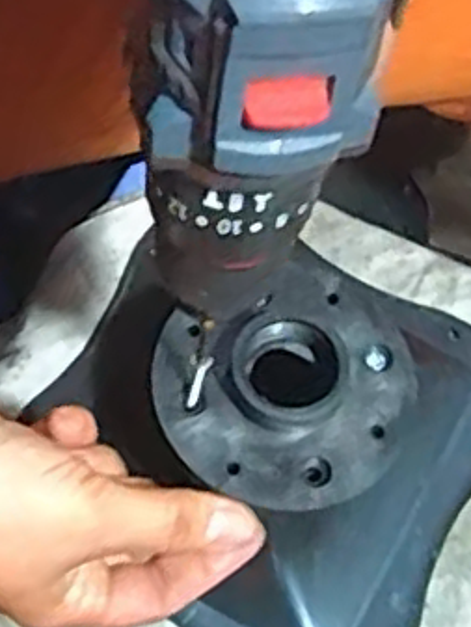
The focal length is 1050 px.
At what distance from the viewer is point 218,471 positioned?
0.370 meters

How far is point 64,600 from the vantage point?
330mm

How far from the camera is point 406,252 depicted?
49.2cm

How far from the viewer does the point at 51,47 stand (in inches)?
16.78

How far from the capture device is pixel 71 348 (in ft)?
1.519

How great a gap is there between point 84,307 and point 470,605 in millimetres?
208

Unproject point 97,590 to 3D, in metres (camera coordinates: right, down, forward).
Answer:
(-0.046, 0.092, 0.344)

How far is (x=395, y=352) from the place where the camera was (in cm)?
39.8

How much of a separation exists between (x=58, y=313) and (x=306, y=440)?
0.476 feet

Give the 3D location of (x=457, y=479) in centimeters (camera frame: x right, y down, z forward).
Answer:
(9.4, 7.0, 44.8)

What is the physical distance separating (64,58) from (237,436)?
0.174 meters

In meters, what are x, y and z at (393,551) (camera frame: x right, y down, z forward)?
(0.065, 0.098, 0.431)

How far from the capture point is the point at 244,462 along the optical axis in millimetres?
373

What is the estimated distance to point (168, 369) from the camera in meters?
0.384

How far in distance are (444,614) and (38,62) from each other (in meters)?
0.280

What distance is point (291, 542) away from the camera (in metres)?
0.417

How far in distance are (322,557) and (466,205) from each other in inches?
17.69
